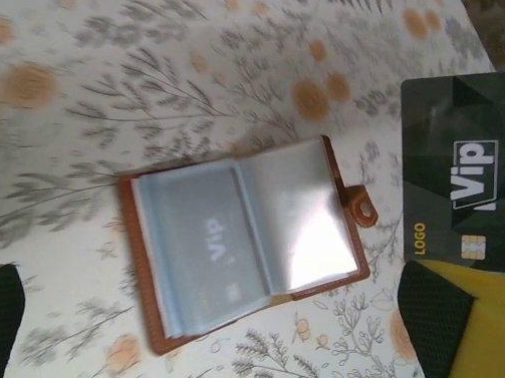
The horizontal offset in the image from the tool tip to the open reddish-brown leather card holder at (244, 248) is 1.0 in right.
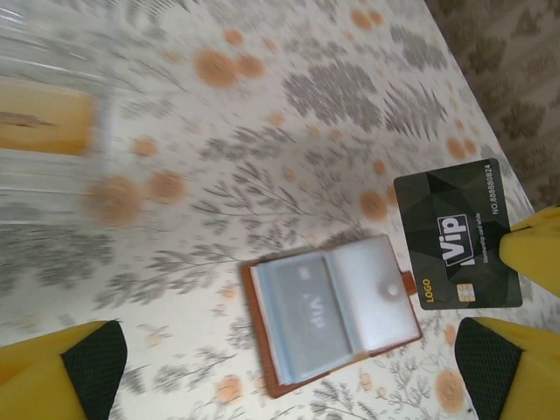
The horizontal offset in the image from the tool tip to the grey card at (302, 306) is 0.5 in right.
